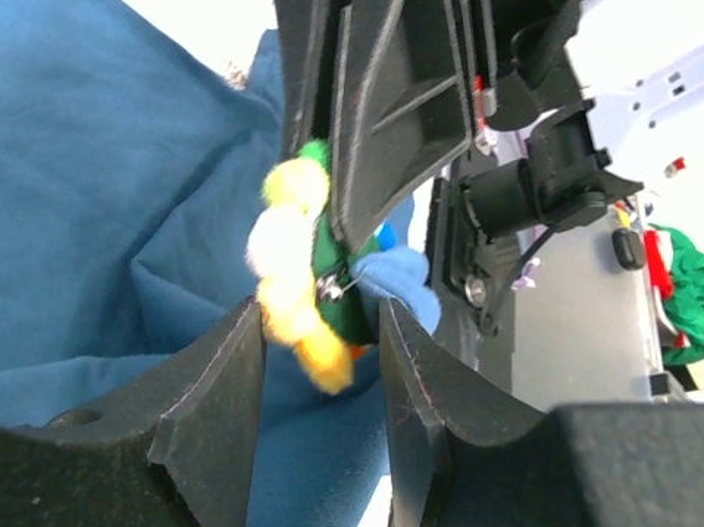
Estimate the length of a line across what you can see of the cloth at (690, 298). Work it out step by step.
Real size ≈ 24.8 cm
Opposite edges: (687, 236), (694, 361)
Size in the image = √((694 - 687)² + (361 - 236)²) = 125 px
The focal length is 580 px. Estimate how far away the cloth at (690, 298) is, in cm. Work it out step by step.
Depth = focal length · real size / size in the image = 580 · 24.8 / 125 = 115.1 cm
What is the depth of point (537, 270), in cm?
62.7
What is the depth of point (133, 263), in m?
0.262
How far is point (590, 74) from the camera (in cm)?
30.7
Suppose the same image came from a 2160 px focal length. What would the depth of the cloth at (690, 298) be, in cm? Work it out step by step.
Depth = focal length · real size / size in the image = 2160 · 24.8 / 125 = 428.5 cm
